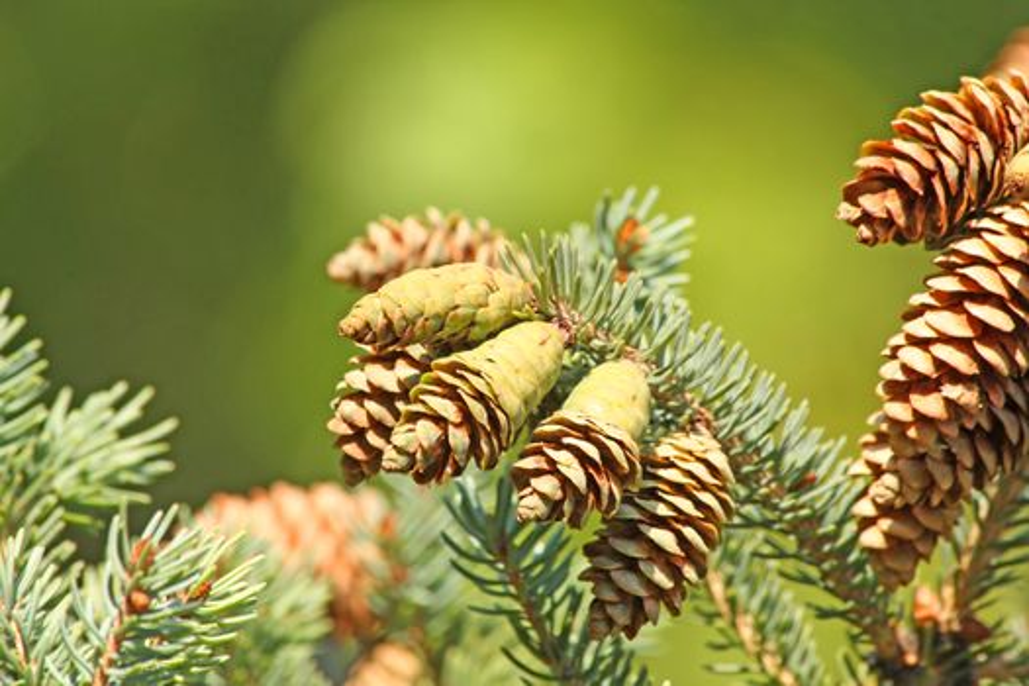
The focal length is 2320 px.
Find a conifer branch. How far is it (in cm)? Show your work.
Pixel: (737, 418)
Opposite edges: (545, 238), (894, 653)
Apparent span = √((894 - 545)² + (653 - 238)²) = 542 px
Real span ≈ 10.8 cm
Distance = focal length × real span / apparent span = 2320 × 10.8 / 542 = 46.2 cm
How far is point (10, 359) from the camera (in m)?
0.503
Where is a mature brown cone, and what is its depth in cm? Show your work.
Pixel: (659, 534)
Opposite edges: (600, 637), (714, 438)
Apparent span = √((714 - 600)² + (637 - 438)²) = 229 px
Real span ≈ 4.2 cm
Distance = focal length × real span / apparent span = 2320 × 4.2 / 229 = 42.6 cm
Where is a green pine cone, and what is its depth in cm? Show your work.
Pixel: (440, 306)
Opposite edges: (340, 324), (532, 293)
Apparent span = √((532 - 340)² + (324 - 293)²) = 194 px
Real span ≈ 3.6 cm
Distance = focal length × real span / apparent span = 2320 × 3.6 / 194 = 43.1 cm
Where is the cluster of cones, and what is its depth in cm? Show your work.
Pixel: (494, 396)
Opposite edges: (334, 263), (706, 557)
Apparent span = √((706 - 334)² + (557 - 263)²) = 474 px
Real span ≈ 8.6 cm
Distance = focal length × real span / apparent span = 2320 × 8.6 / 474 = 42.1 cm
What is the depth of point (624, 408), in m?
0.422
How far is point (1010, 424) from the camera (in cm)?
43.5
